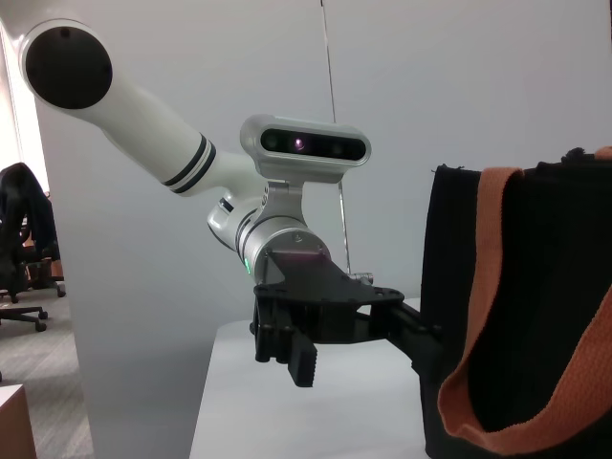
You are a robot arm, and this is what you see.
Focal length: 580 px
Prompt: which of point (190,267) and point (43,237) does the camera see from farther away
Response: Point (43,237) is further away.

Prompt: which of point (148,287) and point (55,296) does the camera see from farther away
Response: Point (55,296) is further away.

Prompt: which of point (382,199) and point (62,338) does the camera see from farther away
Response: Point (62,338) is further away.

